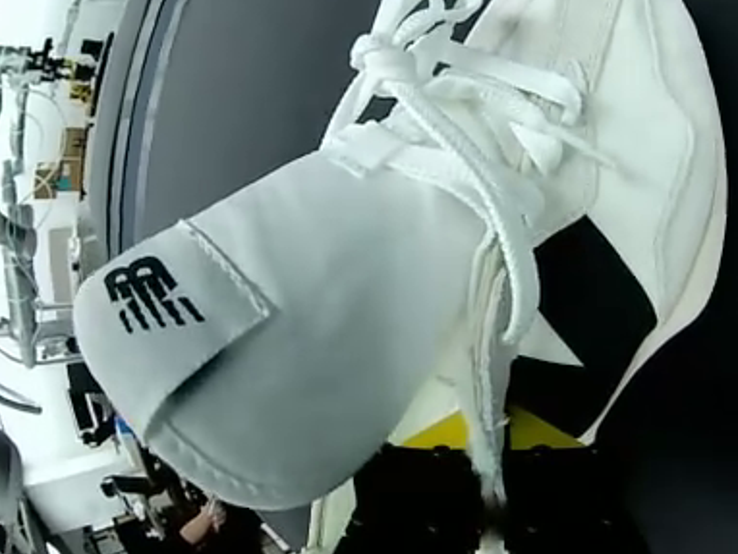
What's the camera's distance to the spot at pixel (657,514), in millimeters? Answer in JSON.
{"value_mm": 133}
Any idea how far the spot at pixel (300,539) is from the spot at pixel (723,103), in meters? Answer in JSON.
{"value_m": 0.521}
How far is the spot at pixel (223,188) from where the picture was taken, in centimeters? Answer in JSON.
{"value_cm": 39.1}
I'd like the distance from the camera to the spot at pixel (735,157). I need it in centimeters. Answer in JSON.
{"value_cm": 10.0}
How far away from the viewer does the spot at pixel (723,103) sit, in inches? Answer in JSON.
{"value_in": 3.9}
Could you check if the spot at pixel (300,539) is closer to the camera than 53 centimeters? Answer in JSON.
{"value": true}
